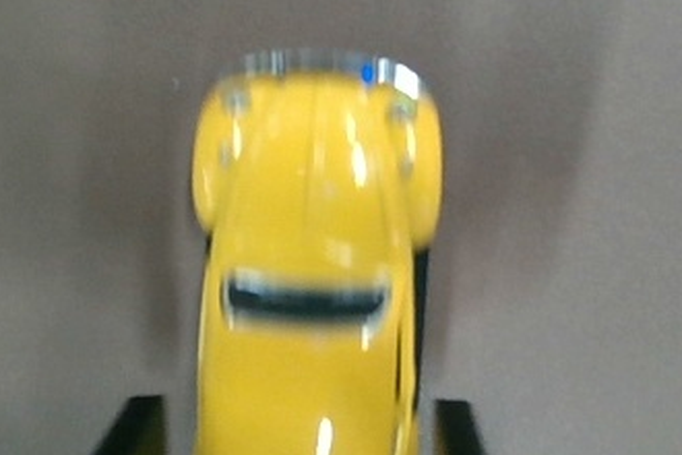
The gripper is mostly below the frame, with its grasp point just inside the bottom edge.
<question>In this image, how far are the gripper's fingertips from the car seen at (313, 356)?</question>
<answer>It measures 0.043 m.</answer>
